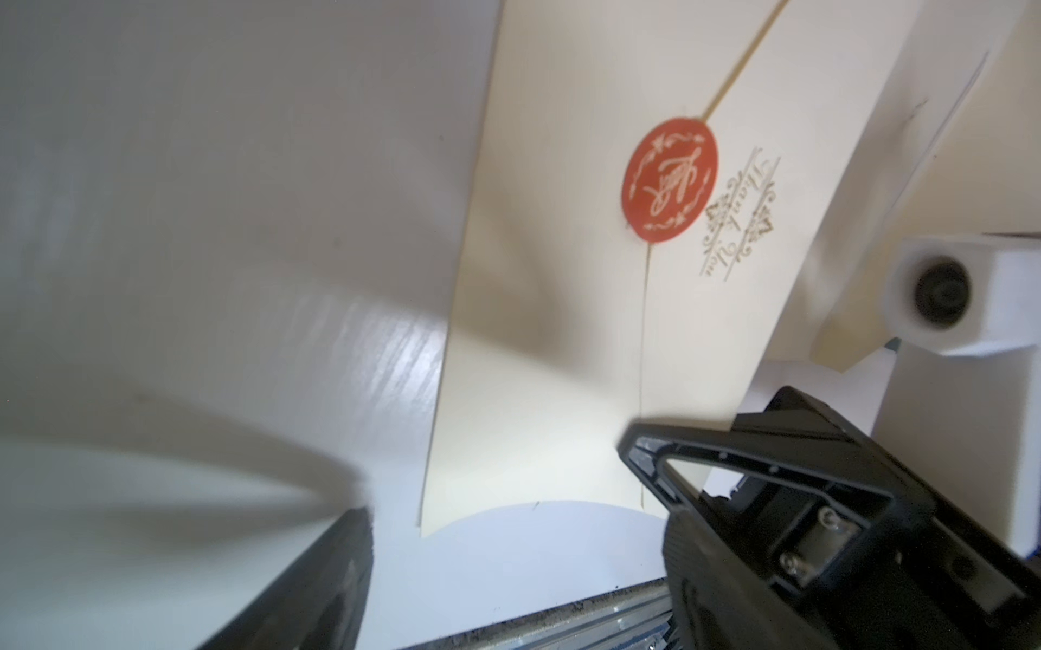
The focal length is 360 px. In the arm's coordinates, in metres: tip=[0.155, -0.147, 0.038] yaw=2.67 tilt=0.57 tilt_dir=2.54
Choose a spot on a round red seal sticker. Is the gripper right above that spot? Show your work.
Round red seal sticker: at (670, 188)
Where the gripper would land: (471, 452)
Offset right in the image: about 0.062 m
Offset up in the image: about 0.071 m
Image right, in the arm's axes = (cos(yaw), sin(yaw)) = (cos(2.67), sin(2.67)) = (-0.891, 0.454)
Image up, in the arm's axes = (-sin(yaw), cos(yaw)) = (-0.454, -0.891)
Move = offset right * image right + offset up * image up = 0.062 * (-0.891, 0.454) + 0.071 * (-0.454, -0.891) = (-0.087, -0.035) m
New position = tip + move = (0.155, -0.147) + (-0.087, -0.035) = (0.068, -0.182) m
Length of the move = sqrt((-0.087)^2 + (-0.035)^2) = 0.094 m
Lined up (within 0.02 m)? 0.094 >= 0.02, so no
